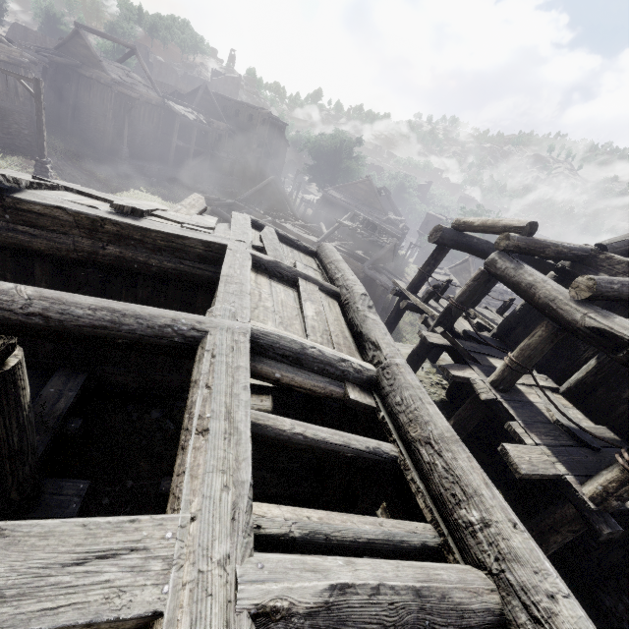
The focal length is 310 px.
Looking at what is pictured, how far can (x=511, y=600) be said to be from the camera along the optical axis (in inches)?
79.4

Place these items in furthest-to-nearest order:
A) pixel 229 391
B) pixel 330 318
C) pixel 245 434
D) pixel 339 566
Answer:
pixel 330 318 → pixel 229 391 → pixel 245 434 → pixel 339 566

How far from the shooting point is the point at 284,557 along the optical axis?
5.48 feet

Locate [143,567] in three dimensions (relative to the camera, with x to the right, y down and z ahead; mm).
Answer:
(-746, 1106, 1375)

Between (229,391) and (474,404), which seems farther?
(474,404)

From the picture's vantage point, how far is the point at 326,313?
4922 mm

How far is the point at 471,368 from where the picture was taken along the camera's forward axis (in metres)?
6.90

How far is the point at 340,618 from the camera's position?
1538 millimetres

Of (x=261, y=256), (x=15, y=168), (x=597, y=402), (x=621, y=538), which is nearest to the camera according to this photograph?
(x=261, y=256)

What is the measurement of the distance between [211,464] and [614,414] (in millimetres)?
7994

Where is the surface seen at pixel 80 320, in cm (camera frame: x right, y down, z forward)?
(-196, 5, 263)

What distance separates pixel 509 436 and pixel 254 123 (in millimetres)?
46639

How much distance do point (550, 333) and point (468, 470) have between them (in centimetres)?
428

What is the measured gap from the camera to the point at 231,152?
43.0m

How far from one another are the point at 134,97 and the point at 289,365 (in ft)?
119

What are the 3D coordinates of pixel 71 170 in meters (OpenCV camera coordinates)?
(-18.60, -11.01, 24.05)

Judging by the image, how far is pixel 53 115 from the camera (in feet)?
101

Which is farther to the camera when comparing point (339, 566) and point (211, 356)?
point (211, 356)

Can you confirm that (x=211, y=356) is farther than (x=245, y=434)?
Yes

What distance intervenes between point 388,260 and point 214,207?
16.1m

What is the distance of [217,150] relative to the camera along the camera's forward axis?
38.9 meters

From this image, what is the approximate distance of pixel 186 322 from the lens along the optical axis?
295 cm

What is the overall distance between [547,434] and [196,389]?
6.14 meters
